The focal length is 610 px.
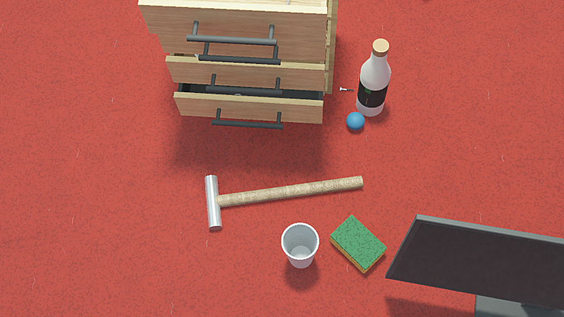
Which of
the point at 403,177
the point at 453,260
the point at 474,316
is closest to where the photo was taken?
the point at 453,260

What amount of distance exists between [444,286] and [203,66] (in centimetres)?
58.2

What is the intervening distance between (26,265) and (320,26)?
772mm

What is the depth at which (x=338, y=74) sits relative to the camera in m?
1.38

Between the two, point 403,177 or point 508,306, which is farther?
point 403,177

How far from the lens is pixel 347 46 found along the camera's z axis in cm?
141.1

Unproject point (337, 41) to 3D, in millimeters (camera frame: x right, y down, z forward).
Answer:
(127, -269, 1417)

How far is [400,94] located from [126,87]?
2.018 ft

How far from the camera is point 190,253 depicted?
4.052 ft

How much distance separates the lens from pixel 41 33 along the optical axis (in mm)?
1461

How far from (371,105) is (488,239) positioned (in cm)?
53.5

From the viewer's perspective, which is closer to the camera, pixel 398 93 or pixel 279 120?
pixel 279 120

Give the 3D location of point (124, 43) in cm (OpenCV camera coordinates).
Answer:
(-36.9, -26.9, 143.9)

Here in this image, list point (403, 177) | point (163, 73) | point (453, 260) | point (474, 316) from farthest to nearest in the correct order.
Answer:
point (163, 73) > point (403, 177) > point (474, 316) > point (453, 260)

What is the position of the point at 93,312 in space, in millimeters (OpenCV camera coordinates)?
(-367, 301, 1196)

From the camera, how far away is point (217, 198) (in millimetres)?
1251

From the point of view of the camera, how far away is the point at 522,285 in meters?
0.99

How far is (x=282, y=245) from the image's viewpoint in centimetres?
111.5

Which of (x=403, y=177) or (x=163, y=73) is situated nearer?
(x=403, y=177)

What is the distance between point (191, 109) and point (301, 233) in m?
0.33

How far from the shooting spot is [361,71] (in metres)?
1.22

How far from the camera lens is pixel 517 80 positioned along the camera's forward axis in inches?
53.48

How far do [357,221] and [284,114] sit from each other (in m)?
0.25
